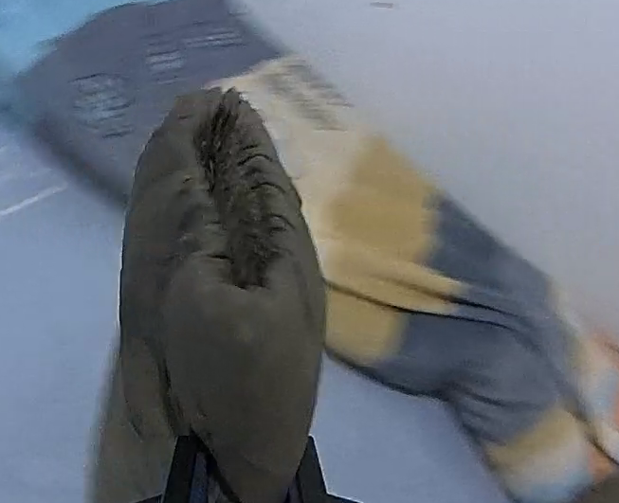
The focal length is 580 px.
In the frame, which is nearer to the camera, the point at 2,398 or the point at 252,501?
the point at 252,501

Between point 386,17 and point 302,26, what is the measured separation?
5.58 inches

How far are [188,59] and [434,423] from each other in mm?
458

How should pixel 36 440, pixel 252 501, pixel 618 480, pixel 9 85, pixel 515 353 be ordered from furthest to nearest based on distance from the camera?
pixel 515 353 → pixel 9 85 → pixel 618 480 → pixel 36 440 → pixel 252 501

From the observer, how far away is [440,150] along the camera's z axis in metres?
0.955

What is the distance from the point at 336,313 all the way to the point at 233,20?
16.92 inches

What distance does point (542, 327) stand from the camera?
1.947 feet

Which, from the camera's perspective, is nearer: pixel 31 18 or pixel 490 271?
pixel 31 18

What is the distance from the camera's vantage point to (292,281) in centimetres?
10.1

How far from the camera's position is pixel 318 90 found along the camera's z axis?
0.763 meters

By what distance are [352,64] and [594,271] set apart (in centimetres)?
54.9

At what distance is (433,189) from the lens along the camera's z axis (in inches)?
30.43

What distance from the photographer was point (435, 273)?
57.9 cm

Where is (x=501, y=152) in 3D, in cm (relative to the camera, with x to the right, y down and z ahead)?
(32.1, -16.6, 92.8)

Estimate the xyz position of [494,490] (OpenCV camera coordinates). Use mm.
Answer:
(202, 248, 563)

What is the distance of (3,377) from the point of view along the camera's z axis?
0.333m

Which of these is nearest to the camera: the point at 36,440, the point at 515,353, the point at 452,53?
the point at 36,440

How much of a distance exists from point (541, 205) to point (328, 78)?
1.368ft

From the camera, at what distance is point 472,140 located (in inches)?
36.86

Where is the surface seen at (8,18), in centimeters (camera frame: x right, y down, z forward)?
(-27.9, -23.0, 47.3)

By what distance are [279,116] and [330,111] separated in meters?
0.129

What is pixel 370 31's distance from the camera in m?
0.916

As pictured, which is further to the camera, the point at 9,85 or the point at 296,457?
the point at 9,85
